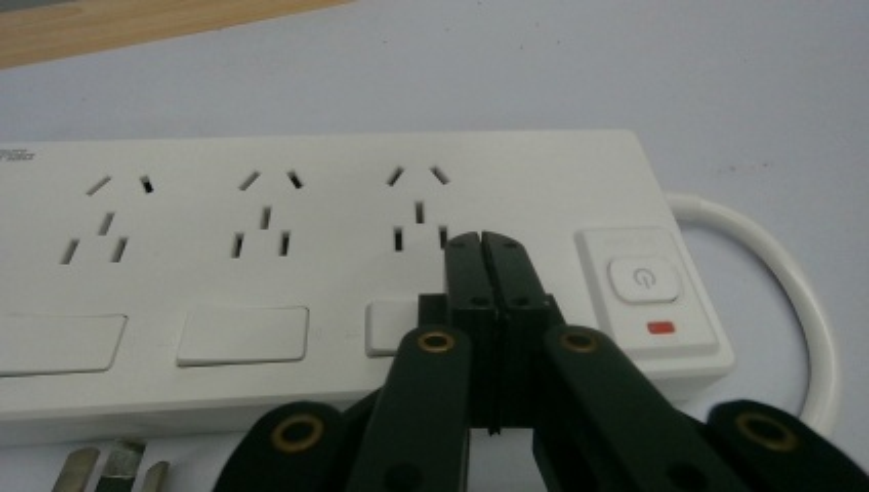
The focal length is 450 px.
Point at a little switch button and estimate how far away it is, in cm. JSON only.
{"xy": [644, 277], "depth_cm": 11.8}
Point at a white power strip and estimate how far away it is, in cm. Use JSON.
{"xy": [222, 263], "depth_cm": 11.8}
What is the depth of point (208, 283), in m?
0.114
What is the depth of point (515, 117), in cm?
19.1
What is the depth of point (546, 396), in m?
0.072
